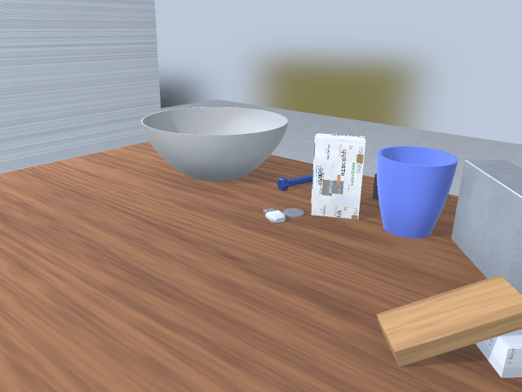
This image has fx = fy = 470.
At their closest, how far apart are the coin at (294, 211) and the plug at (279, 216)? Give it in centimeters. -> 0.6 cm
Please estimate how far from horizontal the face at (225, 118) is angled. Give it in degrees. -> 69°
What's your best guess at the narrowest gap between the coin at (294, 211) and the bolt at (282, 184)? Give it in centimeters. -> 6.2 cm
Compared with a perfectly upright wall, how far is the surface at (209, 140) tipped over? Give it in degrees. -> 11°
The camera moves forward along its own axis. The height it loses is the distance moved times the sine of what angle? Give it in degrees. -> 20°
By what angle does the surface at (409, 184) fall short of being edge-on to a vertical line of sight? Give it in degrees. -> 7°
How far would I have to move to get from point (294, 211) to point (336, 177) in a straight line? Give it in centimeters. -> 6.4 cm
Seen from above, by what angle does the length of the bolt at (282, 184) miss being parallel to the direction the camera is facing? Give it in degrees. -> 56°
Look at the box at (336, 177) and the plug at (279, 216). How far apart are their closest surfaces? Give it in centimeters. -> 3.3 cm
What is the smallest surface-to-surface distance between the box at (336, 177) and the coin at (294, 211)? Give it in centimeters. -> 0.8 cm
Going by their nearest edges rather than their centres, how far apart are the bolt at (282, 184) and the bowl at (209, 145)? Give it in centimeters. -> 3.9 cm
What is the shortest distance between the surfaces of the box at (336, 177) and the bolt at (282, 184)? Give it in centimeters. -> 6.8 cm
